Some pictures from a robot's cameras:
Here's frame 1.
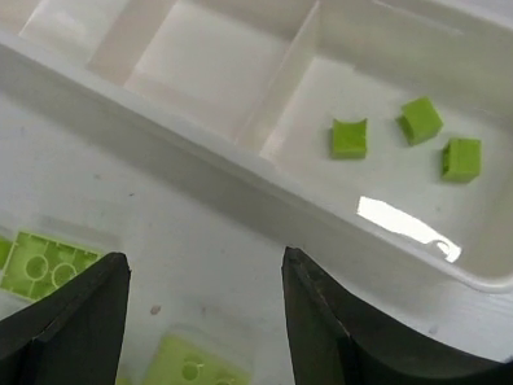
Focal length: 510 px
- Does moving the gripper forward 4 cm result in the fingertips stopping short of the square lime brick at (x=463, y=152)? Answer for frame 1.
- Yep.
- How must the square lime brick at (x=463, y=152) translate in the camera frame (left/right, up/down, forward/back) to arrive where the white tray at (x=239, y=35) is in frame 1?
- Left by 9.8 cm, then up by 6.7 cm, then forward by 4.9 cm.
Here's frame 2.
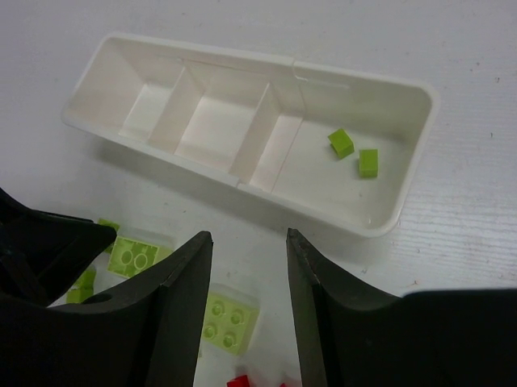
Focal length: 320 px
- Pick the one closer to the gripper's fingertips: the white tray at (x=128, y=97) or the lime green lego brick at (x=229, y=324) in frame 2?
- The lime green lego brick.
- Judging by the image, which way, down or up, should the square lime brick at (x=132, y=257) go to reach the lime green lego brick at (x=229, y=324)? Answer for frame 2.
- Down.
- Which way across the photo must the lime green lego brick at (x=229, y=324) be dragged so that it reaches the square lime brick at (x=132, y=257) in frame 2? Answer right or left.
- Left.
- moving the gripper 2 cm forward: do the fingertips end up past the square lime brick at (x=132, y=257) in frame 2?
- Nope.
